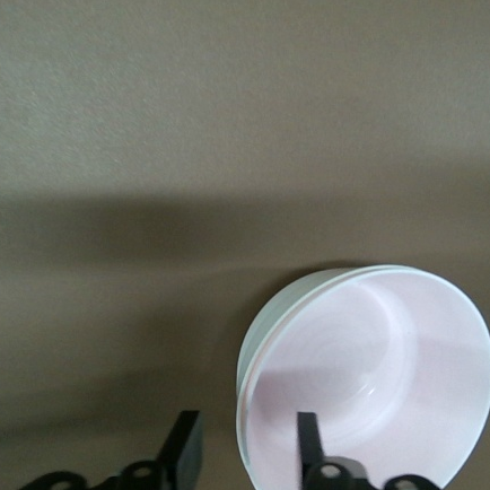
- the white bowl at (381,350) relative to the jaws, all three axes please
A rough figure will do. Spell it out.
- sixty-three millimetres to the right, seventeen millimetres up and fifty-eight millimetres forward
